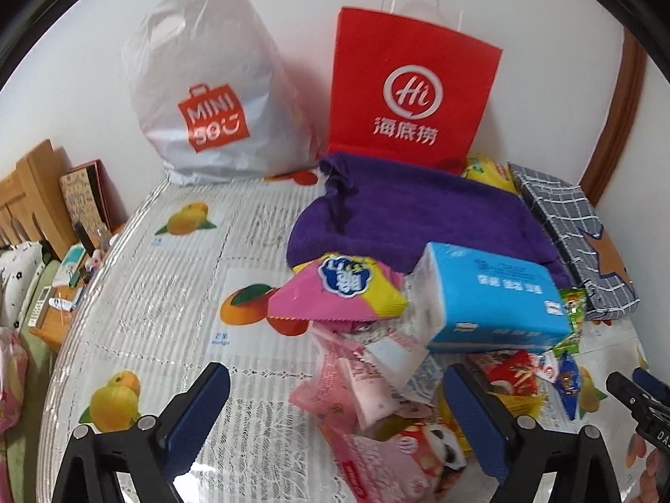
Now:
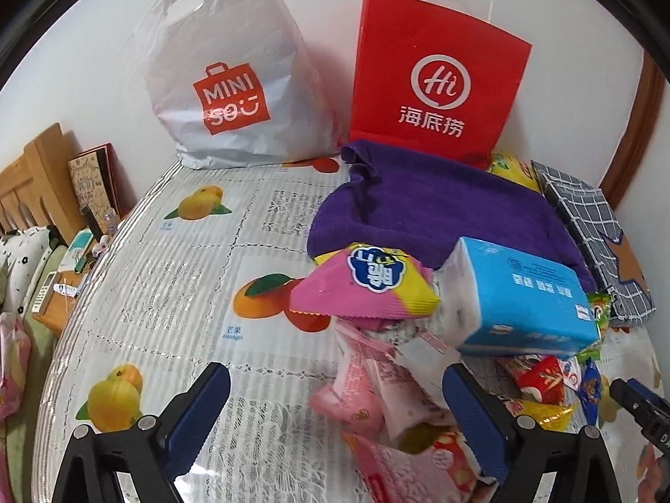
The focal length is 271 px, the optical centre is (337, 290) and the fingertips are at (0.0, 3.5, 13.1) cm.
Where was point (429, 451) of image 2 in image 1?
[395, 438]
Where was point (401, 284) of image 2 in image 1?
[368, 289]
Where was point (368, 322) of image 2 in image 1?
[340, 325]
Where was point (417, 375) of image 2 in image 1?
[385, 371]
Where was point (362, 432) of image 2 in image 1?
[337, 424]
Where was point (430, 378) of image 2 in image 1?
[398, 374]
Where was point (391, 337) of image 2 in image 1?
[365, 338]
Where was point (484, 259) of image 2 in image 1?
[450, 262]
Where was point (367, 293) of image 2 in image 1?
[337, 299]
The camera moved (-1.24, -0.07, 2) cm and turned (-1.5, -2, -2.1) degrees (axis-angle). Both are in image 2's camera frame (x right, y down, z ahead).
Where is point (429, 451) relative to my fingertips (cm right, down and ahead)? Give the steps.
Same point in image 1: (395, 438)
Lens distortion: too large to triangulate
Depth ≈ 11.3 cm
Right of the camera ≈ 4.7 cm
Down from the camera ≈ 8.1 cm
From the fingertips = (right, down, depth) − fingertips = (4.7, 8.1, 11.3) − (0.0, 3.5, 13.1) = (4.7, 4.6, -1.8) cm
Between the fingers? no
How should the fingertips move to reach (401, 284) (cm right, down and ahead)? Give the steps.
Same point in image 1: (368, 289)
Lens distortion: small
Without the rotation = (368, 289) rotated by (1.5, 2, 2.1) degrees = (378, 283)
Shift in x = 378 − 401 = -23 px
Pixels from centre = 378 − 337 = 41 px
Depth = (focal length × move right − pixels from centre × move ahead) / shift = (271 × (-1.24) − 41 × 2) / (-23) = (-336.04 − 82) / (-23) = -418.04 / (-23) = 18.2 cm
Right of the camera = (x − centre x) × depth / focal length = (401 − 337) × 18.2 / 271 = 4.3 cm
Down from the camera = (y − centre y) × depth / focal length = (284 − 290) × 18.2 / 271 = -0.4 cm
From the fingertips = (right, down, depth) − fingertips = (4.3, -0.4, 18.2) − (0.0, 3.5, 13.1) = (4.3, -3.9, 5.1) cm
Between the fingers? no
